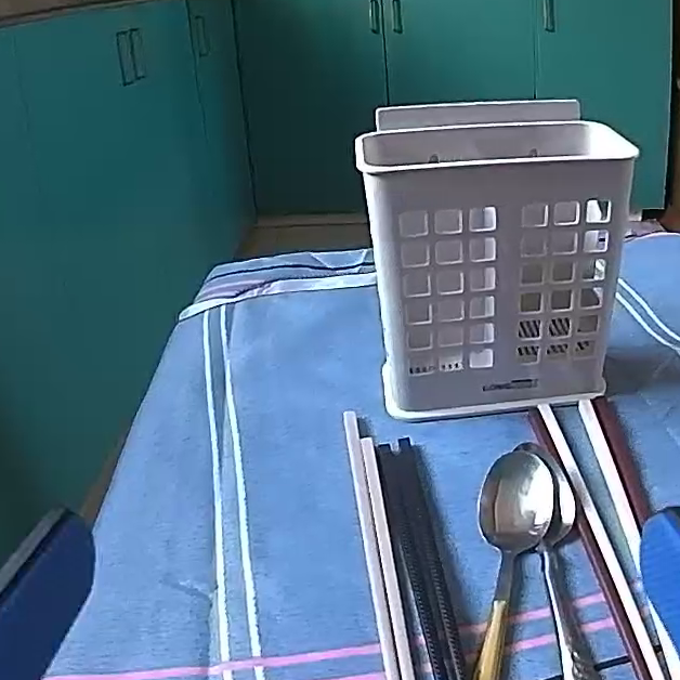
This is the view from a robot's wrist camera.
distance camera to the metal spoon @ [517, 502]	0.308m
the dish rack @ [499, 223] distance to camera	0.331m
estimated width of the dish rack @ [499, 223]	0.134m
